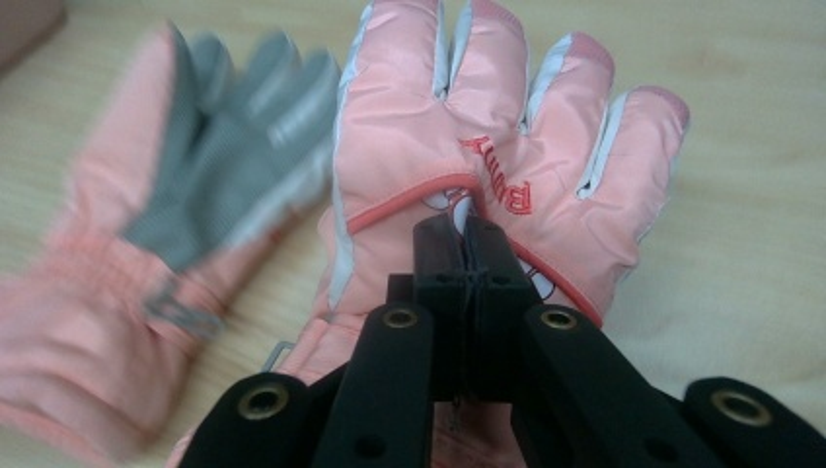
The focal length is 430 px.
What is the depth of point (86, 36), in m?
0.32
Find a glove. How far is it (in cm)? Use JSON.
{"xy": [201, 162], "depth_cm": 18.6}
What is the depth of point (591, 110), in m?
0.14
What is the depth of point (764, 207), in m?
0.19
